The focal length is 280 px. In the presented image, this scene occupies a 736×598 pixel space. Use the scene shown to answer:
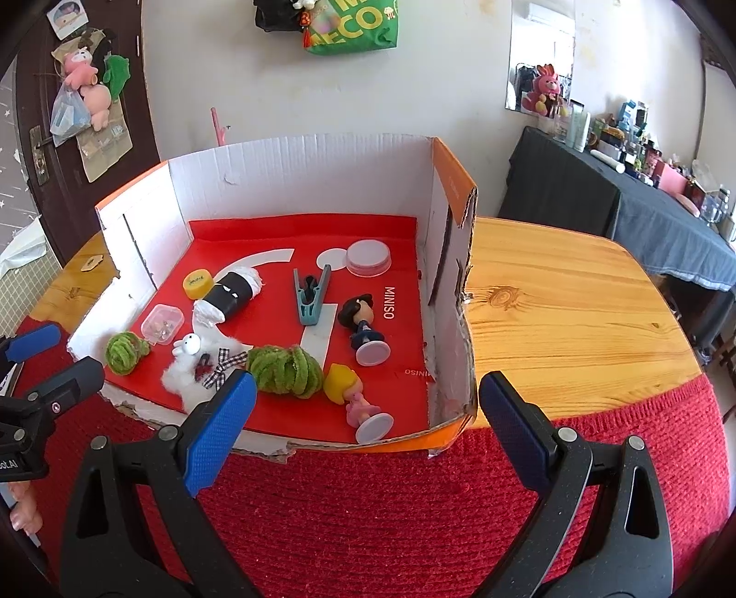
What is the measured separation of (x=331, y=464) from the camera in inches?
5.21

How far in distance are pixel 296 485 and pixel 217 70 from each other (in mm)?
1473

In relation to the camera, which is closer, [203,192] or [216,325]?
[216,325]

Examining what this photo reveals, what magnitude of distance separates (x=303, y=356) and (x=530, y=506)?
0.16 metres

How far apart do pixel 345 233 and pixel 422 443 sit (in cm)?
21.7

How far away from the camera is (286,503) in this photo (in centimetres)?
11.5

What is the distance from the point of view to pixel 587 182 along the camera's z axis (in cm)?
52.5

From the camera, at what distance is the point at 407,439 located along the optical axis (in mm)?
96

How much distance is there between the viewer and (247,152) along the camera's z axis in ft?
0.76

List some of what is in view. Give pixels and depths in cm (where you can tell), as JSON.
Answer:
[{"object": "open cardboard box", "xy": [299, 175], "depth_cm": 24.5}, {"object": "white plush rabbit", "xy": [198, 363], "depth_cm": 16.1}, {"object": "black-and-white roll", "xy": [232, 294], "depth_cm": 20.2}, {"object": "wooden table", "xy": [552, 313], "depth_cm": 21.6}, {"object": "teal clip", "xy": [310, 296], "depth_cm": 21.8}, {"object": "dark-clothed side table", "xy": [621, 202]}]

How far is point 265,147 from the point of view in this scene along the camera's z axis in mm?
229

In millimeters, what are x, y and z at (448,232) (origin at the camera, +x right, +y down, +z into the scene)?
(53, -39, 175)

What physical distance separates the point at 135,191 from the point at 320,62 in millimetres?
1051

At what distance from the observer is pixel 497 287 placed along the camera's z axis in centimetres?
24.2

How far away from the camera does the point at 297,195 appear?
0.26 metres

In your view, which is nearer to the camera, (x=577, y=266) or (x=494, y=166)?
(x=577, y=266)

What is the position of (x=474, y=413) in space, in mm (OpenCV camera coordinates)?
(44, 48, 101)

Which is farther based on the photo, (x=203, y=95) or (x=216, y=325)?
(x=203, y=95)
